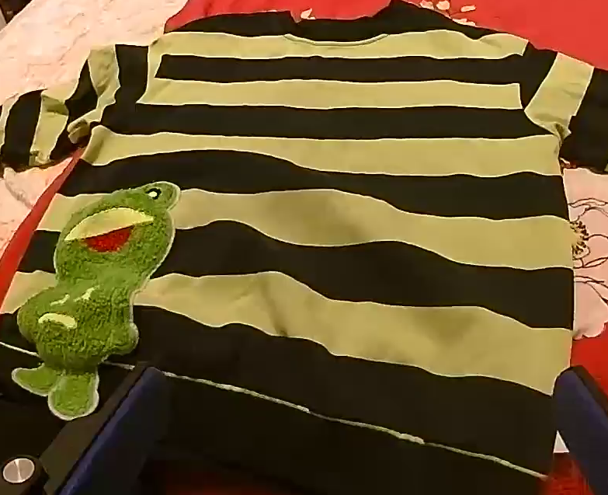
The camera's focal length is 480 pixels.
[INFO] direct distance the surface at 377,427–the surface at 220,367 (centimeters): 10
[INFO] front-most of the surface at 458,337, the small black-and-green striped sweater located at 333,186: surface at 458,337
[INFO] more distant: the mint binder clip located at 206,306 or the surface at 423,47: not in view
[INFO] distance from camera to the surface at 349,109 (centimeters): 42
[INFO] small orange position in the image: not in frame
